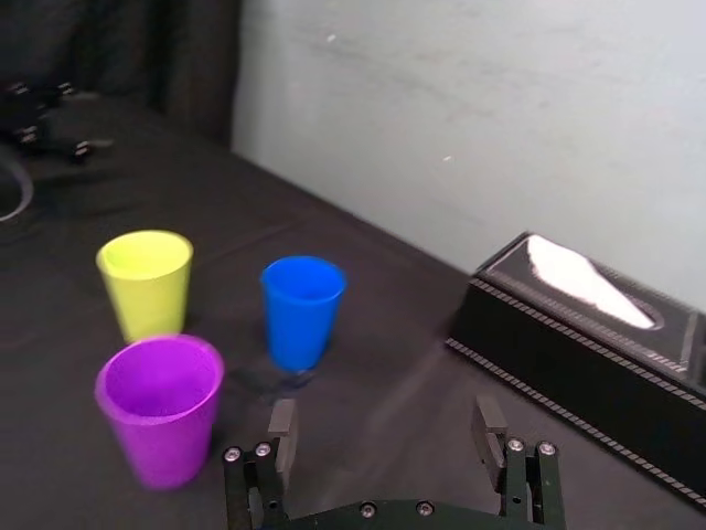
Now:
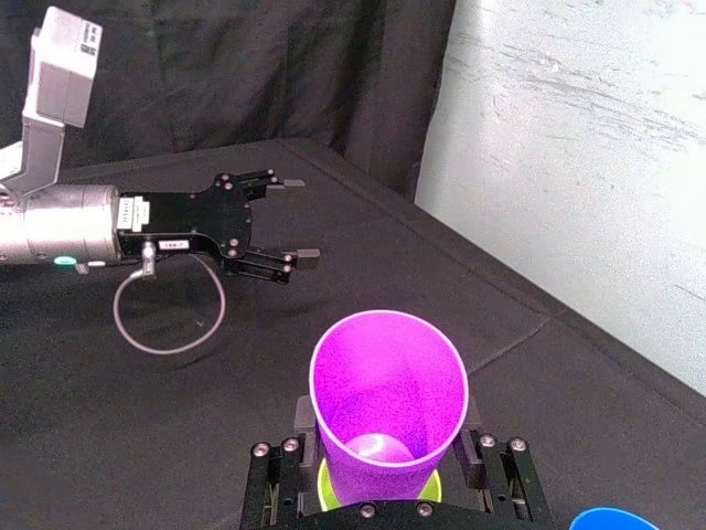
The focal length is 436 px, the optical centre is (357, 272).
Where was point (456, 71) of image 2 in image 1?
[258, 40]
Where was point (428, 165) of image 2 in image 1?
[247, 127]
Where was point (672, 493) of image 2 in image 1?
[377, 290]
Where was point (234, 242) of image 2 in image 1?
[28, 130]
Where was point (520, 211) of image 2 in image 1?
[322, 159]
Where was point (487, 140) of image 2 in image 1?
[290, 101]
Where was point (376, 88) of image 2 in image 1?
[186, 52]
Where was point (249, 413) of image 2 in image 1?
[60, 271]
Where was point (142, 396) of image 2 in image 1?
out of view
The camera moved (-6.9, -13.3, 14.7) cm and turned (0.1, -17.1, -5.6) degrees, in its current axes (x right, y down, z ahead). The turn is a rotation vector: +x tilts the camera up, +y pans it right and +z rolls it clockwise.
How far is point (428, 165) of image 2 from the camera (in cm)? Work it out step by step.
Same point in image 1: (247, 127)
Lens distortion: small
Without the rotation = (247, 127) rotated by (-0.1, 17.1, 5.6) degrees = (393, 128)
Parallax in y = 128 - 165 = -37 px
Pixels from centre = 128 - 272 = -144 px
Depth = (focal length × move down - pixels from centre × move ahead) / parallax = (436 × (-13.3) - (-144) × 14.7) / (-37) = (-5798.8 - (-2116.8)) / (-37) = -3682 / (-37) = 99.5 cm
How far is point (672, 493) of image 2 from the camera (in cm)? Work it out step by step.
Same point in image 1: (377, 290)
Lens distortion: small
Without the rotation = (377, 290) rotated by (-0.1, 17.1, 5.6) degrees = (511, 301)
Parallax in y = 301 - 493 = -192 px
Pixels from centre = 301 - 272 = 29 px
Depth = (focal length × move down - pixels from centre × move ahead) / parallax = (436 × (-13.3) - 29 × 14.7) / (-192) = (-5798.8 - 426.3) / (-192) = -6225.1 / (-192) = 32.4 cm
